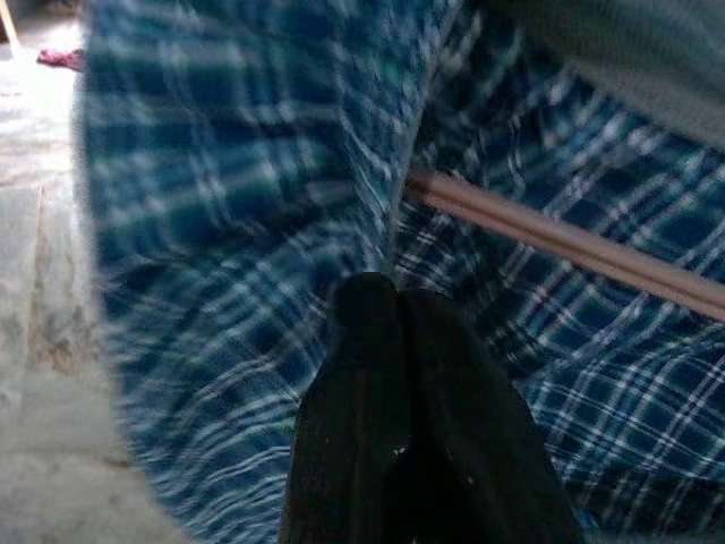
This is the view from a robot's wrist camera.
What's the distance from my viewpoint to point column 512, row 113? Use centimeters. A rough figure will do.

12 centimeters

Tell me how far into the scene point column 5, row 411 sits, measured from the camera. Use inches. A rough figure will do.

32 inches

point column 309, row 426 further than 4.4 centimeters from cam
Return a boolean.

true

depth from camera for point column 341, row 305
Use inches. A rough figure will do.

3 inches

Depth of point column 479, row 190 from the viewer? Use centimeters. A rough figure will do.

11 centimeters

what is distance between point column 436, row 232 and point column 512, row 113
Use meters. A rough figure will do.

0.04 meters

